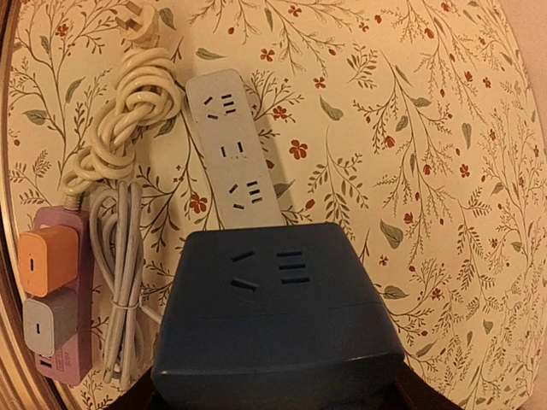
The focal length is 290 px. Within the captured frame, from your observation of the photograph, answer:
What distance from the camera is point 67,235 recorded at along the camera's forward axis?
170 mm

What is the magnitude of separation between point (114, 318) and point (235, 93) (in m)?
0.195

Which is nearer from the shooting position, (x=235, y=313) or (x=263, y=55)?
(x=235, y=313)

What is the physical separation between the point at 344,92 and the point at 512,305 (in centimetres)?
38.2

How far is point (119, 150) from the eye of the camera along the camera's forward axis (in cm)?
19.8

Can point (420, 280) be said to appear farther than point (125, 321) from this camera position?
Yes

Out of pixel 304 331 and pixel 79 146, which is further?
pixel 79 146

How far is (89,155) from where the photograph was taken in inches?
7.99

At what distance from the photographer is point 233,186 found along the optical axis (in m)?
0.211

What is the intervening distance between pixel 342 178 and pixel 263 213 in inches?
3.35

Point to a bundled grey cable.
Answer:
(124,273)

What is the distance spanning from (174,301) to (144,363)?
0.204m

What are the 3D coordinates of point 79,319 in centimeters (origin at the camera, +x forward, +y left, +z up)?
(18.9, 16.0, -9.6)

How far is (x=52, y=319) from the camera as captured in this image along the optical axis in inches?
5.67

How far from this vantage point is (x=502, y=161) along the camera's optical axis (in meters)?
0.300

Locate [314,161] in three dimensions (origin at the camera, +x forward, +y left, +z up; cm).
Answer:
(25.1, -3.4, 3.6)

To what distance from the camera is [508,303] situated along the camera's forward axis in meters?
0.307

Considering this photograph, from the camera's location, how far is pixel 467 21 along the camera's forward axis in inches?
11.58
